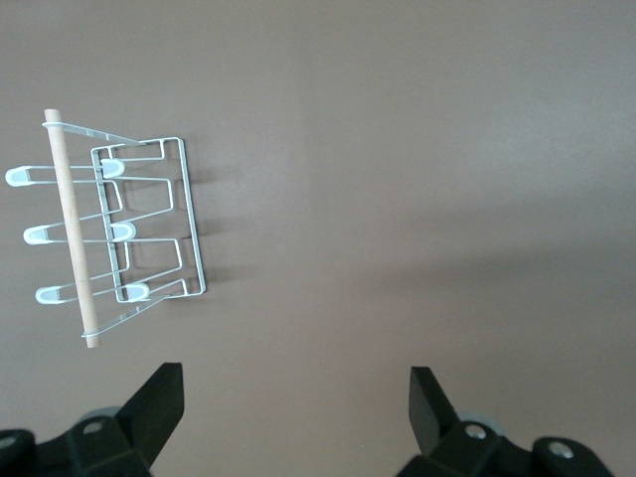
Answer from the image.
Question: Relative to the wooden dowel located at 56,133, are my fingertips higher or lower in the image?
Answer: Lower.

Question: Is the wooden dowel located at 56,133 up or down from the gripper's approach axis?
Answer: Up.

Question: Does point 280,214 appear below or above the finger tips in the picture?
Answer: Above.

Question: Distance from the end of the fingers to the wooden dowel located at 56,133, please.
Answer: Approx. 14.9 in.

